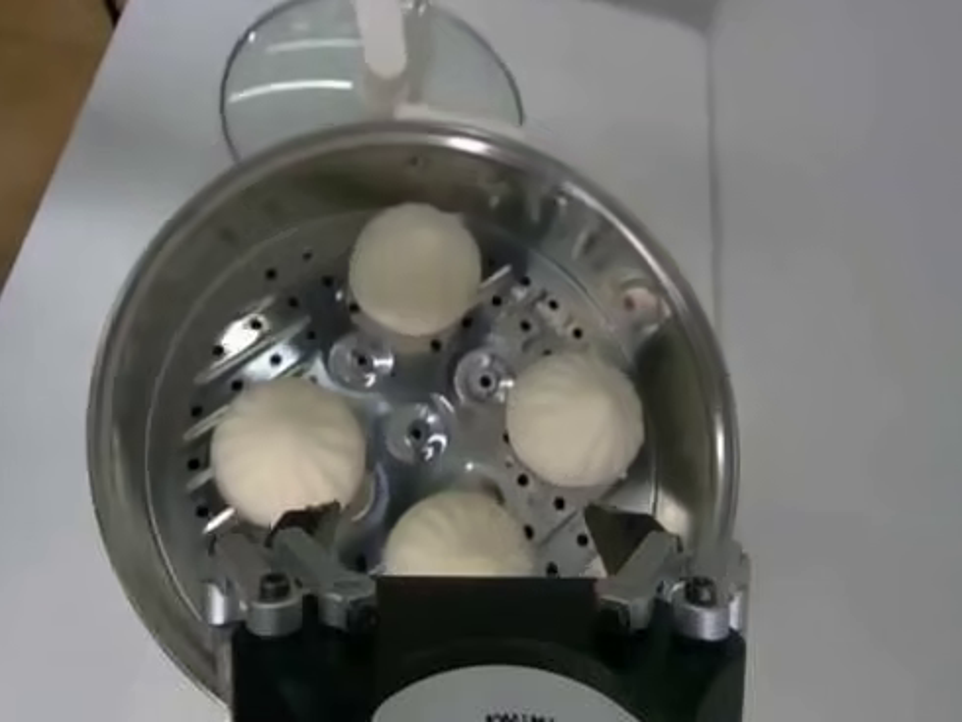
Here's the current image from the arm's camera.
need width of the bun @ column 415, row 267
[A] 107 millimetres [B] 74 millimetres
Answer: B
